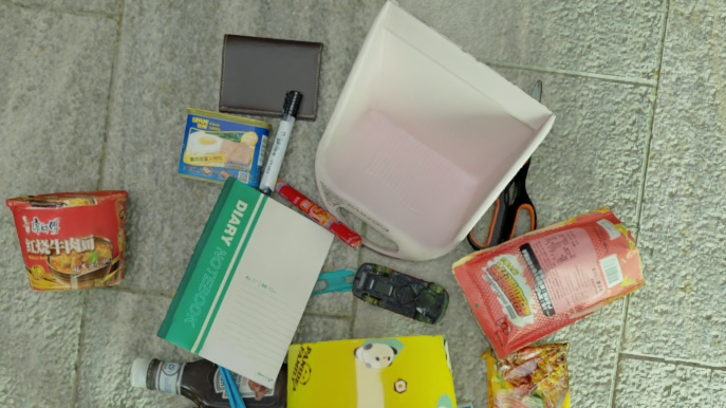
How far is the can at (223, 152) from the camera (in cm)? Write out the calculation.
Opposite edges: (183, 141), (265, 156)
Actual size across the line of sight ≈ 10.1 cm
Size in pixels = √((265 − 183)² + (156 − 141)²) = 83 px
Focal length ≈ 970 px
Distance = focal length × actual size / size in pixels = 970 × 10.1 / 83 = 118.0 cm
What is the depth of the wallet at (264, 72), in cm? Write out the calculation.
Opposite edges: (220, 72), (319, 82)
Actual size across the line of sight ≈ 12.2 cm
Size in pixels = √((319 − 220)² + (82 − 72)²) = 100 px
Distance = focal length × actual size / size in pixels = 970 × 12.2 / 100 = 118.3 cm
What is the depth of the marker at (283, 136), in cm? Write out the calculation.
Opposite edges: (296, 91), (264, 194)
Actual size across the line of sight ≈ 13.1 cm
Size in pixels = √((296 − 264)² + (194 − 91)²) = 108 px
Distance = focal length × actual size / size in pixels = 970 × 13.1 / 108 = 117.7 cm
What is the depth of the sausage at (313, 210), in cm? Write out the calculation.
Opposite edges: (276, 185), (362, 245)
Actual size across the line of sight ≈ 12.8 cm
Size in pixels = √((362 − 276)² + (245 − 185)²) = 105 px
Distance = focal length × actual size / size in pixels = 970 × 12.8 / 105 = 118.2 cm
